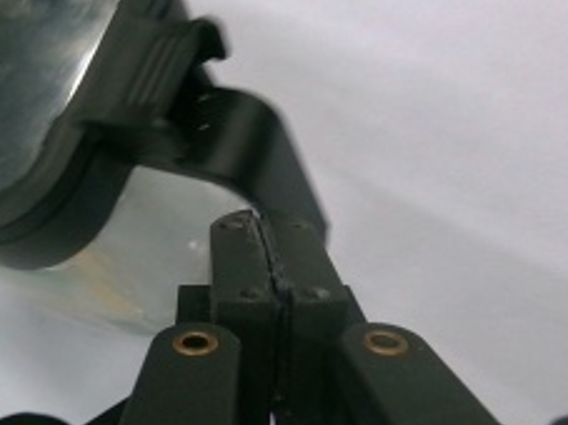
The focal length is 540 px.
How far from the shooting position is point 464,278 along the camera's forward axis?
156mm

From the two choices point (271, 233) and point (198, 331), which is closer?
point (198, 331)

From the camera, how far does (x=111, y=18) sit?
9.7 cm

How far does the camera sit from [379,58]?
0.634ft

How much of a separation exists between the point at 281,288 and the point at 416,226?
9.2 centimetres

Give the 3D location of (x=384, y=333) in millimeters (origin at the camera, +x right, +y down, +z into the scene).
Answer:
(13, 17, 76)

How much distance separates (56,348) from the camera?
16.6cm

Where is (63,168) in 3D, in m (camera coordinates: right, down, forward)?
(-0.038, -0.008, 0.089)

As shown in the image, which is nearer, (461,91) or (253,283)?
(253,283)

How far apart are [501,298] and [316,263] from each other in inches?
3.31

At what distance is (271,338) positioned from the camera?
7.8 centimetres

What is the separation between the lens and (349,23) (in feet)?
0.664

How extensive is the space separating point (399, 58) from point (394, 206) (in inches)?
2.18

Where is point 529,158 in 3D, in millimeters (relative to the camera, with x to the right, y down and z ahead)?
(70, -15, 169)

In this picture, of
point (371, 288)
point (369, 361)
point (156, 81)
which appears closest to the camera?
point (369, 361)

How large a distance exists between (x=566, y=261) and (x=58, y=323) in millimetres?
151

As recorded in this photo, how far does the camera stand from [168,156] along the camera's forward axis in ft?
0.321

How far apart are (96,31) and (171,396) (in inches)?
2.72

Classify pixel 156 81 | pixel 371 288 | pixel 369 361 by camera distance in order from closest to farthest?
pixel 369 361 < pixel 156 81 < pixel 371 288

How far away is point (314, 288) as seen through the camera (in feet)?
0.265

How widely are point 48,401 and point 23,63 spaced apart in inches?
4.30

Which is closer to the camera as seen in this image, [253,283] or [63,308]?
[253,283]

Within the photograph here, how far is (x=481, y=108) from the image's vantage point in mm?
178
